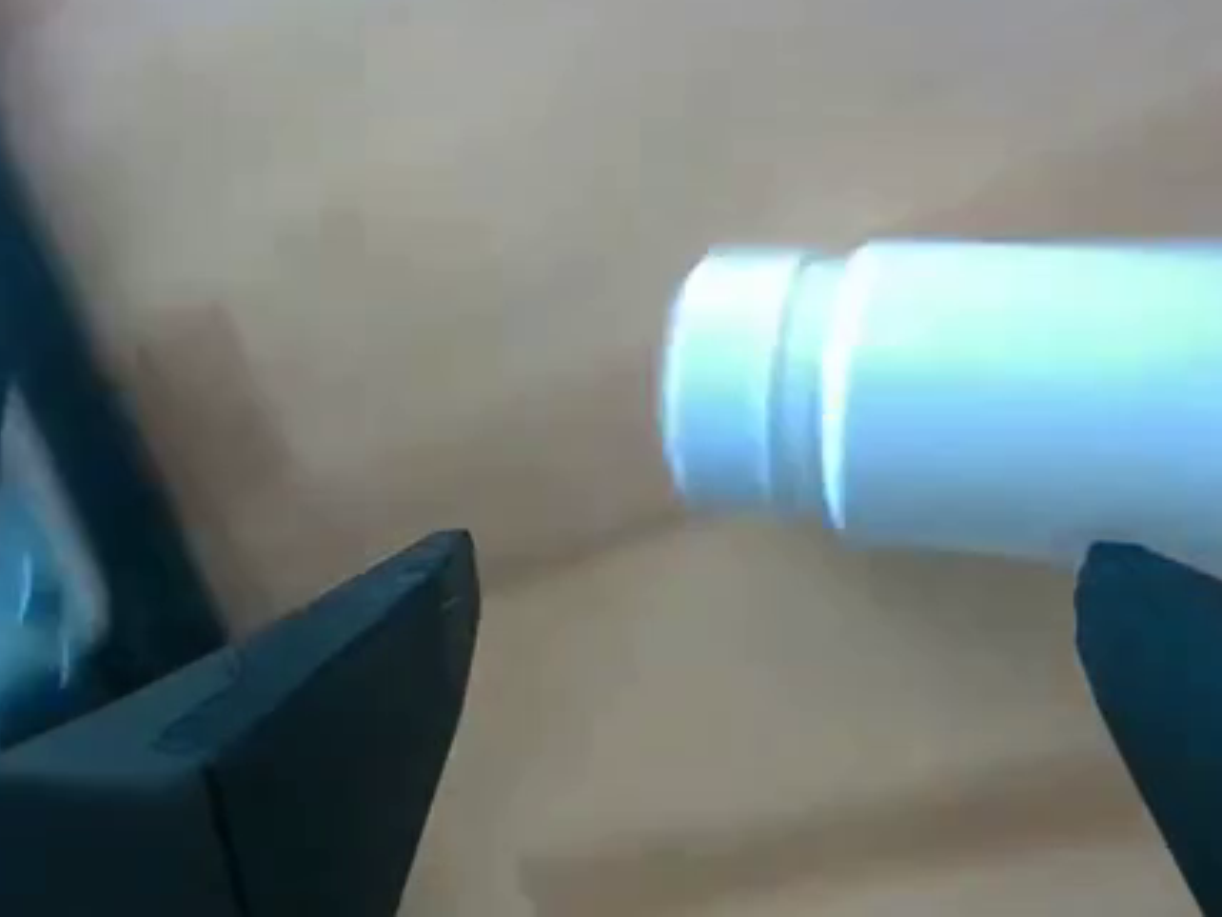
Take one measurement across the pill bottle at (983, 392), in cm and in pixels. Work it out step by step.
Actual size ≈ 4.0 cm
Endpoints: (982, 553), (985, 242)
Apparent size = √((985 − 982)² + (553 − 242)²) = 311 px
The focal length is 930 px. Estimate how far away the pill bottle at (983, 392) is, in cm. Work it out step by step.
Depth = focal length × actual size ÷ apparent size = 930 × 4.0 ÷ 311 = 12.0 cm
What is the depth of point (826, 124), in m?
0.145
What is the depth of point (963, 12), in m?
0.136
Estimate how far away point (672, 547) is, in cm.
16.8
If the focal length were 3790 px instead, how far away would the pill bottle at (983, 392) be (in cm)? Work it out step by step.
Depth = focal length × actual size ÷ apparent size = 3790 × 4.0 ÷ 311 = 48.7 cm
